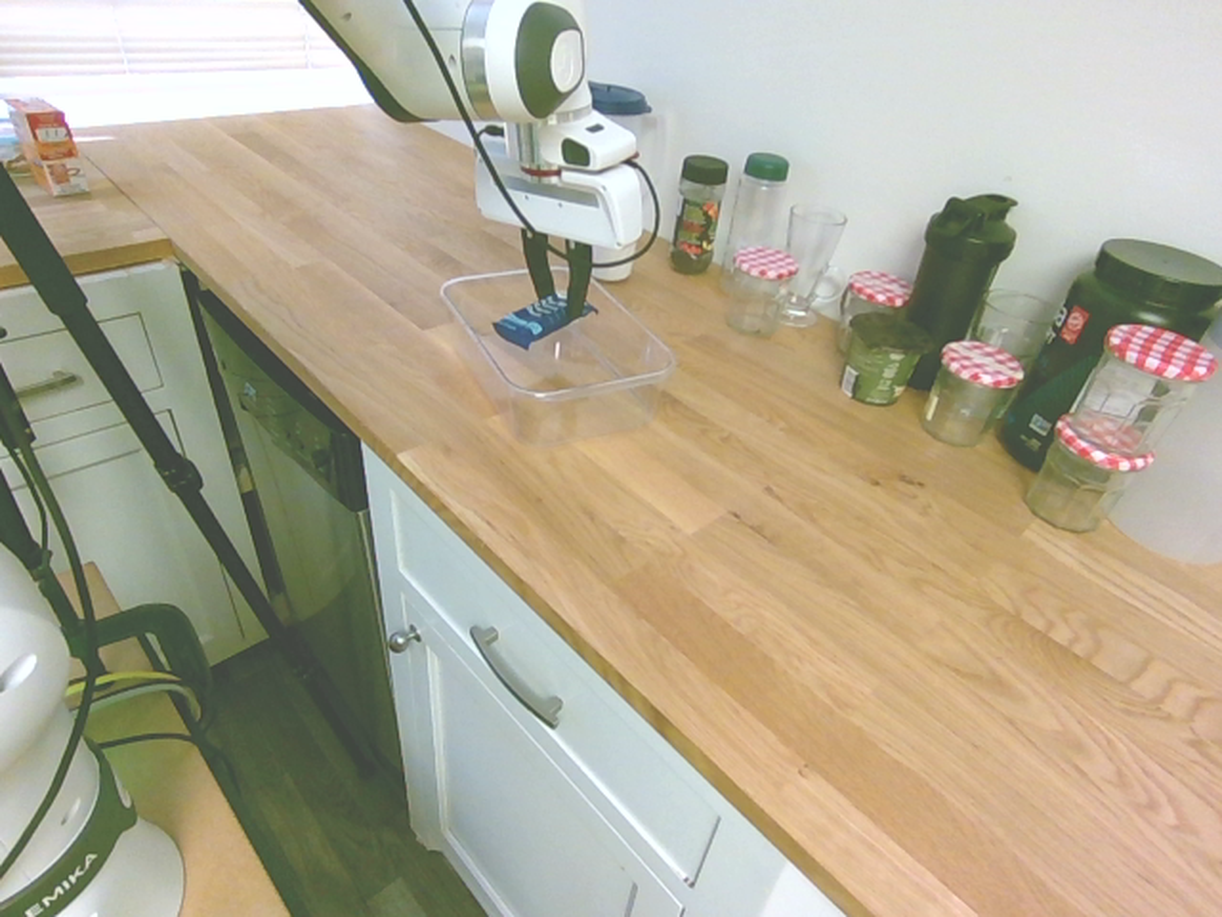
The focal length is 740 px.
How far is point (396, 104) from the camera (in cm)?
62.9
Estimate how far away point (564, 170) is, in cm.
71.0
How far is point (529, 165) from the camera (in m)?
0.731
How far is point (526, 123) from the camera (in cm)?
69.1
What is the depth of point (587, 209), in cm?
73.1
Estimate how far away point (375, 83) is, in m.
0.612
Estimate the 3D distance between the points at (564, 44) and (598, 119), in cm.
11.7
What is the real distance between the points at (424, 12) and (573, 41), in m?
0.120
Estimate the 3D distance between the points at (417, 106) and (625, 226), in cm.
21.3
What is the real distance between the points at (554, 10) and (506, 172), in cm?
20.5
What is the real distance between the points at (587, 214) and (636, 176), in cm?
6.0
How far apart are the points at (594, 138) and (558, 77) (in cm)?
8.8
